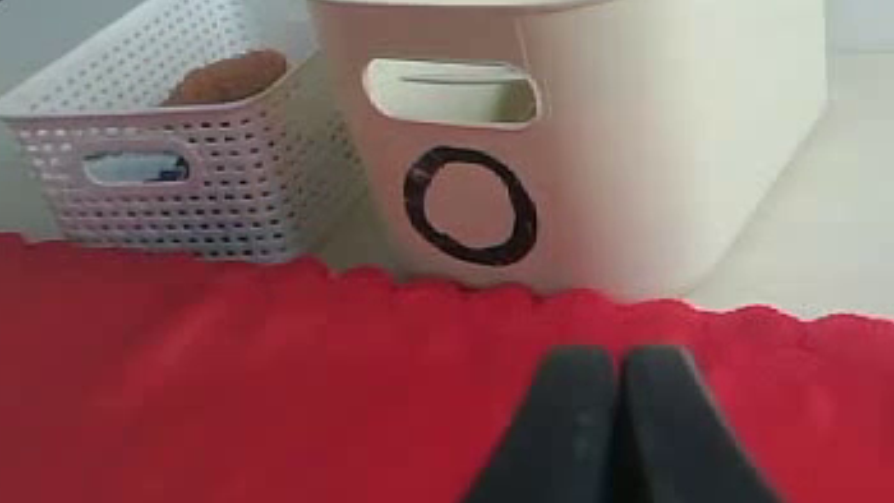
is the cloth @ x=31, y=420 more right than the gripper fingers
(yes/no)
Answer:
no
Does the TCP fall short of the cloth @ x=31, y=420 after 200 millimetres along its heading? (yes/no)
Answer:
yes
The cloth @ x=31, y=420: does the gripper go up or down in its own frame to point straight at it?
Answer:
down
